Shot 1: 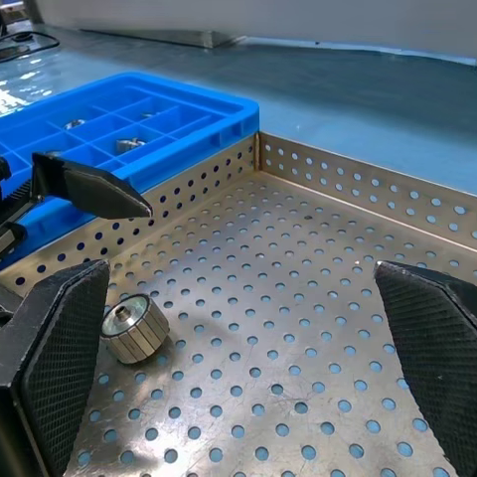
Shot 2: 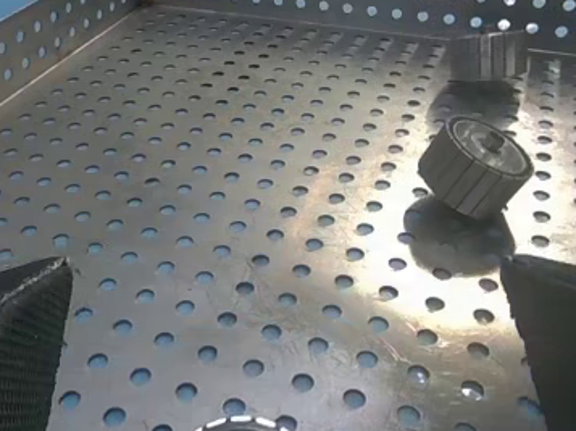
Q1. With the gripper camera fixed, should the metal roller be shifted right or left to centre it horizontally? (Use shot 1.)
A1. right

